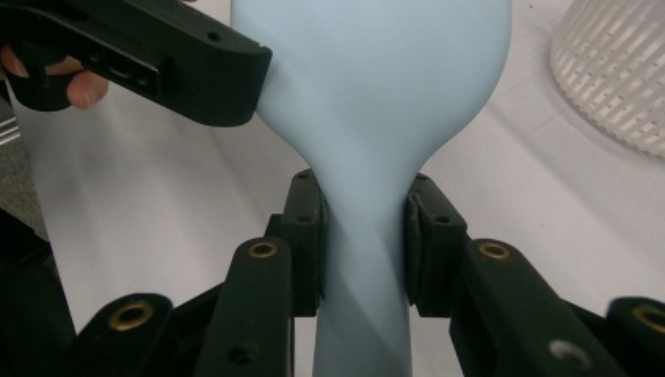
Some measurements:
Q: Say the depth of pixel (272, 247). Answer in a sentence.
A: In camera coordinates, pixel (272, 247) has a depth of 7.1 cm.
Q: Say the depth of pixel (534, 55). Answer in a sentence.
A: In camera coordinates, pixel (534, 55) has a depth of 23.2 cm.
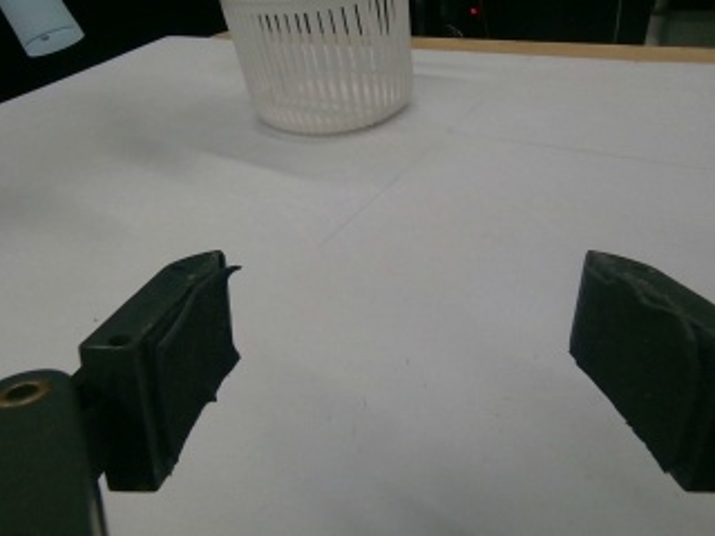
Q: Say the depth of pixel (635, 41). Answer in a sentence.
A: In camera coordinates, pixel (635, 41) has a depth of 138.8 cm.
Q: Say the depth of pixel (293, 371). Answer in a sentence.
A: In camera coordinates, pixel (293, 371) has a depth of 18.2 cm.
